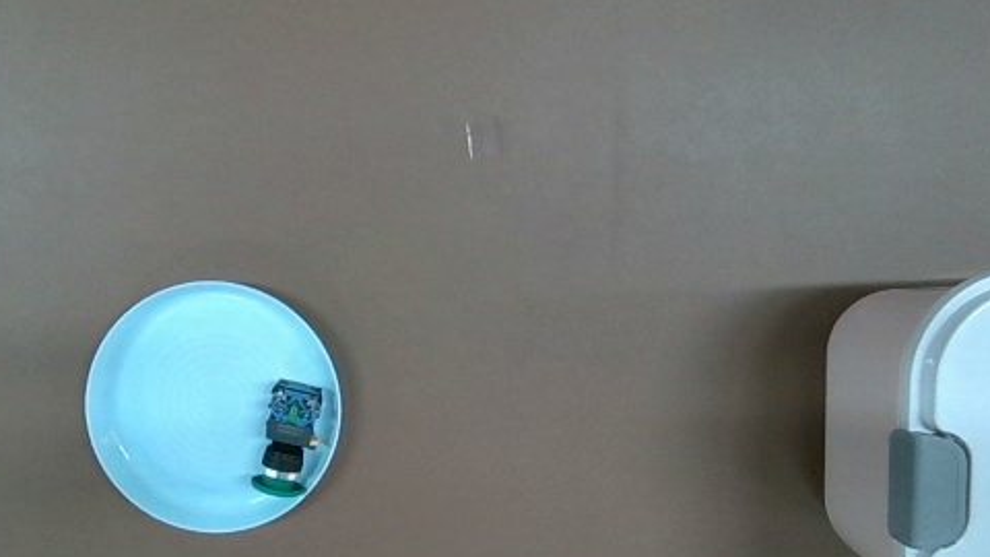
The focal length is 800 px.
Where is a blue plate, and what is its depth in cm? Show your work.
Location: (176, 415)
Edges: (85, 407), (341, 407)
Size in pixels = 341 − 85 = 256 px
True size ≈ 18.5 cm
Distance from the camera = focal length × true size ÷ size in pixels = 800 × 18.5 ÷ 256 = 57.8 cm
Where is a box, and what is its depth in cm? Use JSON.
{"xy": [970, 489], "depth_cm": 43.3}
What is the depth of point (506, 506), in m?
0.594
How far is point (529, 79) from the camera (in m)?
0.566
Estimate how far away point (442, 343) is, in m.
0.584
